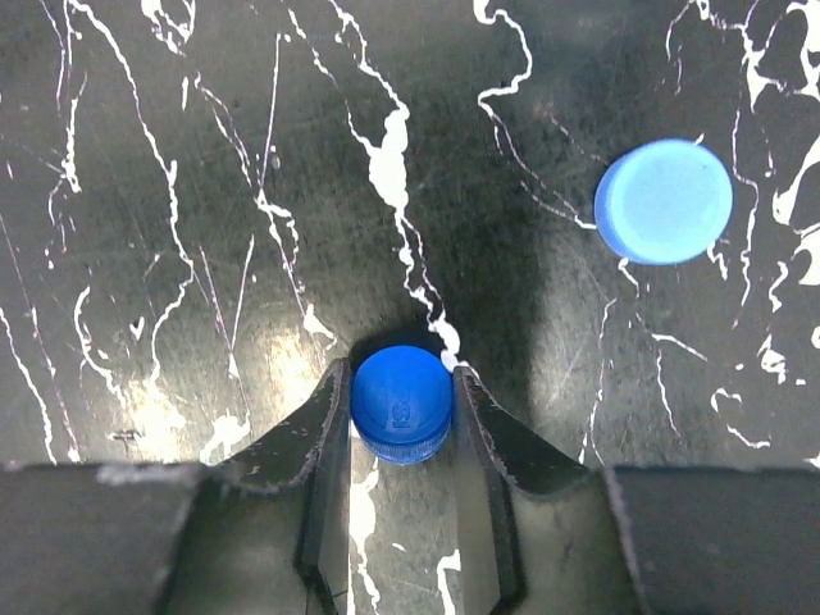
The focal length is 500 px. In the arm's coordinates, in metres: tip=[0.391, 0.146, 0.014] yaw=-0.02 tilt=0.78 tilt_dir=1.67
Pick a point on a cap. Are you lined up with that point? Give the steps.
Cap: at (664, 195)
Spot straight below the gripper: (409, 378)
Gap right in the picture ≈ 0.068 m
Gap up in the picture ≈ 0.051 m
Picture right, in the arm's axes = (cos(yaw), sin(yaw)) = (cos(-0.02), sin(-0.02)) = (1.000, -0.020)
Picture up, in the arm's axes = (-sin(yaw), cos(yaw)) = (0.020, 1.000)
Move = gap right * picture right + gap up * picture up = 0.068 * (1.000, -0.020) + 0.051 * (0.020, 1.000) = (0.069, 0.050) m
Target = tip + move = (0.391, 0.146) + (0.069, 0.050) = (0.460, 0.196) m
Length of the move = sqrt(0.069^2 + 0.050^2) = 0.085 m
Lined up (within 0.02 m)? 0.085 >= 0.02, so no
